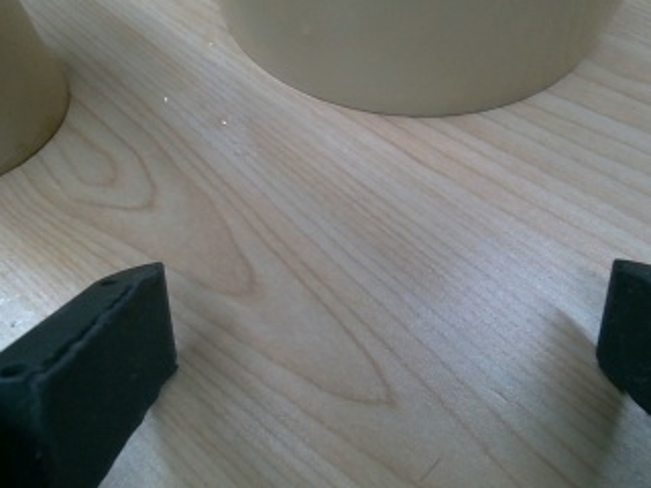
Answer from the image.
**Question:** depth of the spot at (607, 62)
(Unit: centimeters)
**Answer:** It's about 13.4 cm away.

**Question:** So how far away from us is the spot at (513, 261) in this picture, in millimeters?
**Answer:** Roughly 104 mm.

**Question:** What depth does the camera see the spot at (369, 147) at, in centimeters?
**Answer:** 12.2 cm or so.

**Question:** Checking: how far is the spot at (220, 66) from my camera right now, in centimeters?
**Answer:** Roughly 13.8 cm from the viewpoint.

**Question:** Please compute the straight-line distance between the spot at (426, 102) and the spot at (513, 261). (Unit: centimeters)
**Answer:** It's about 4.9 cm.

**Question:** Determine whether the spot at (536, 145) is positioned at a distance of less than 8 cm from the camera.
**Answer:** no

